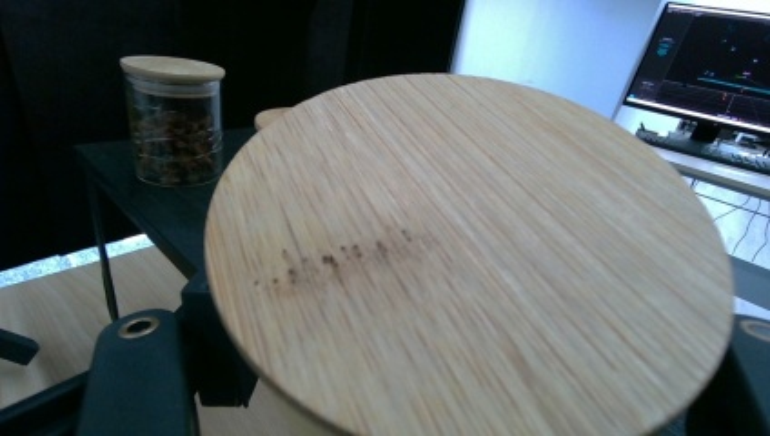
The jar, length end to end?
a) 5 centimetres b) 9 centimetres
b)
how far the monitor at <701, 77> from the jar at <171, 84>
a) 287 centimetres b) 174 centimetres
b)
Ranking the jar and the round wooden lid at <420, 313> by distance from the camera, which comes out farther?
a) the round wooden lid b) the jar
b)
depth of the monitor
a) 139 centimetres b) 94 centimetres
a)
